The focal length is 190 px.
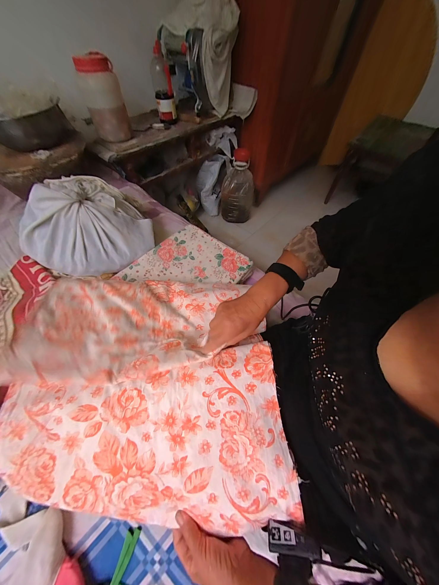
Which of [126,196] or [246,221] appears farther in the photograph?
[246,221]

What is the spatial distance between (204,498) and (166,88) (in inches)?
61.16

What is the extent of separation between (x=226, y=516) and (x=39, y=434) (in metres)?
0.34

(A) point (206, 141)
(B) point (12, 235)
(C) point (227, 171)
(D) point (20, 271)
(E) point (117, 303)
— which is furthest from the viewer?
(C) point (227, 171)

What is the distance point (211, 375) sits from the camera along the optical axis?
1.101 ft

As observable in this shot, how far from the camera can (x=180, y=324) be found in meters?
0.46

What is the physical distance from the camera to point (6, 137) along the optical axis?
694mm

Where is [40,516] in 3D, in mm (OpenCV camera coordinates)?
(-334, 418, 346)

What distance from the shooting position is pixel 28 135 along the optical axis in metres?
0.69

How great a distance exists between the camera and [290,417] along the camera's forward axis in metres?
0.33

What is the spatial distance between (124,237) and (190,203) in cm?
110.0

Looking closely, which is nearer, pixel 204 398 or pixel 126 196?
pixel 204 398

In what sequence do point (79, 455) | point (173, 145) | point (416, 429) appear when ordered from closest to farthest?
point (416, 429), point (79, 455), point (173, 145)

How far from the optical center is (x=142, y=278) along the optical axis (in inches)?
22.55

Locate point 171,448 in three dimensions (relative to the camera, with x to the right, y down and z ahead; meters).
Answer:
(-0.077, 0.252, 0.300)

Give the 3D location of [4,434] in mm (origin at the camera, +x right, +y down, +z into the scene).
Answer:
(-364, 240, 315)

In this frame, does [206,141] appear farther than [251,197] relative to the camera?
No

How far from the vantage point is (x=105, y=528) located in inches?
14.09

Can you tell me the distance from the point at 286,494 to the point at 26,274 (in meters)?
0.87

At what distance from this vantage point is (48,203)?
48.1cm

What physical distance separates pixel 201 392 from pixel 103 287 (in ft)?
1.09

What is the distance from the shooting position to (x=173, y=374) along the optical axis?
0.34 m

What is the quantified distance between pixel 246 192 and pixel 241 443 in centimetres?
157.8
